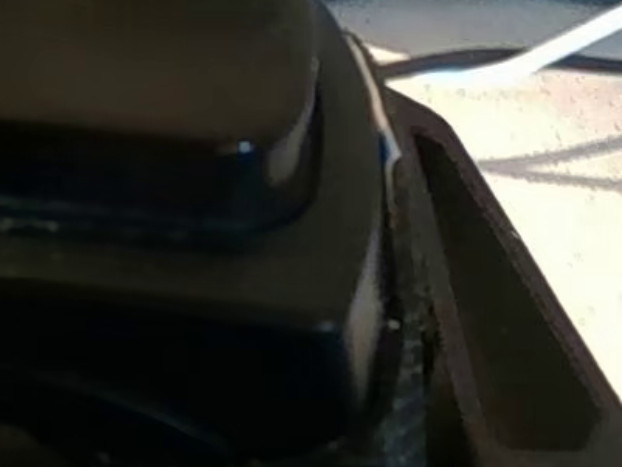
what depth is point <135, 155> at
About 5.4 cm.
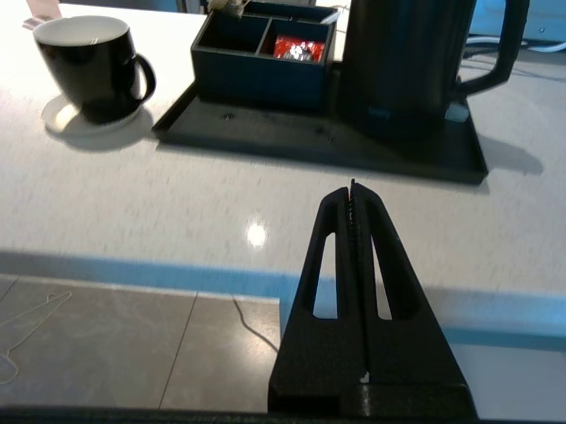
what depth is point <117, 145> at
About 37.4 cm.
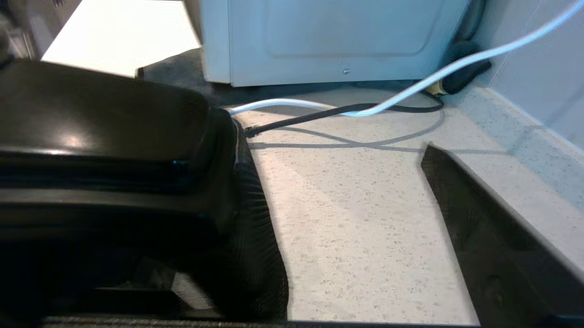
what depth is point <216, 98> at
About 37.1 cm.
